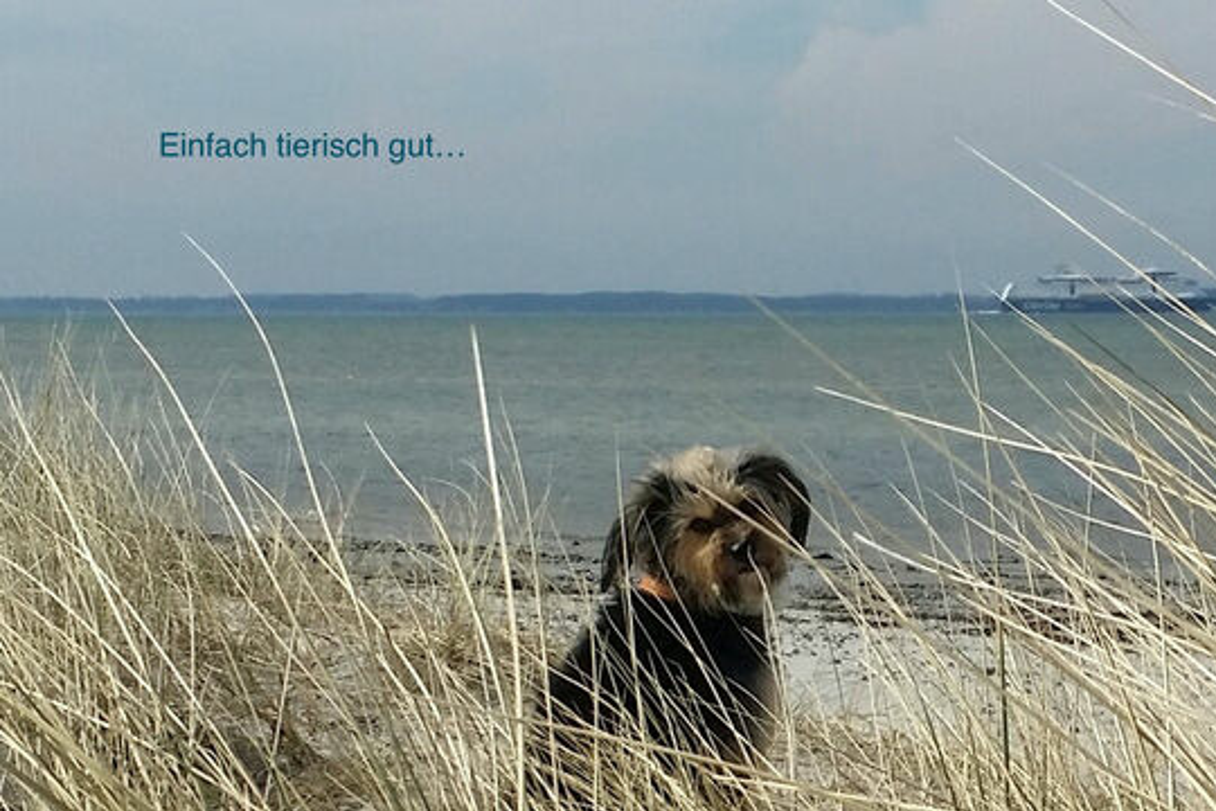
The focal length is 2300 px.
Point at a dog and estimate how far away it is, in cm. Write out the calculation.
Location: (687, 613)
Endpoints: (593, 771), (750, 451)
Apparent span = √((750 - 593)² + (771 - 451)²) = 356 px
True span ≈ 34.0 cm
Depth = focal length · true span / apparent span = 2300 · 34.0 / 356 = 219.7 cm
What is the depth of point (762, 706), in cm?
214.8
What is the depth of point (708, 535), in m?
2.222
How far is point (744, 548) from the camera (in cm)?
221.4
